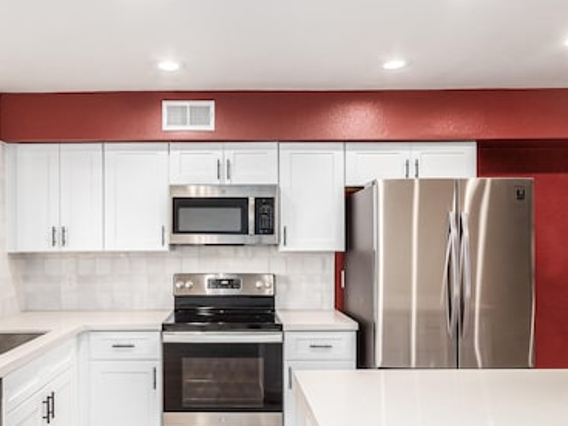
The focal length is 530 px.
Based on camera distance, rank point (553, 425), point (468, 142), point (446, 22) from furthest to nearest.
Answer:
point (468, 142) → point (446, 22) → point (553, 425)

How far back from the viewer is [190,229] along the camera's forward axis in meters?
3.52

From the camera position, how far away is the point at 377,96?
3.64m

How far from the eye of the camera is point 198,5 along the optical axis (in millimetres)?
2291

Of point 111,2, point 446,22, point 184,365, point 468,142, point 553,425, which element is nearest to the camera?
point 553,425

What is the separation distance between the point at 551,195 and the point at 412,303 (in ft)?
5.49

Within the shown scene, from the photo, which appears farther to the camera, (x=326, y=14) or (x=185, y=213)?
(x=185, y=213)

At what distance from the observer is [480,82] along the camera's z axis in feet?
11.7

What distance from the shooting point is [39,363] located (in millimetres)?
2430

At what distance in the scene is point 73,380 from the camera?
298 centimetres

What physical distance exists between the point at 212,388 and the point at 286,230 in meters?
1.17

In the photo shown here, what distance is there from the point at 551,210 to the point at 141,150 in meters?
2.97

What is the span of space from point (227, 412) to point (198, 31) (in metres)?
2.19

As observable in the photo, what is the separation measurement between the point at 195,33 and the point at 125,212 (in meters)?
1.44

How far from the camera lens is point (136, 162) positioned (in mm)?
3553

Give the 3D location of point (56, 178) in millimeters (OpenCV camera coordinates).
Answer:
(-1582, -242, 3499)

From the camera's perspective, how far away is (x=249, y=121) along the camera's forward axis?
356cm

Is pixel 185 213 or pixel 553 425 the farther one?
pixel 185 213

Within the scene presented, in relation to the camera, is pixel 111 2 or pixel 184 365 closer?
pixel 111 2

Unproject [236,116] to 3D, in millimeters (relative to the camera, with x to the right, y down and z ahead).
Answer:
(-328, -640, 3551)

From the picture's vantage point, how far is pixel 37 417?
239cm

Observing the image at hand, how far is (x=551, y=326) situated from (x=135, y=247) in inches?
120

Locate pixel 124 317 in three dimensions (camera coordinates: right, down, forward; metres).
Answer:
(-1.11, 0.72, 3.49)
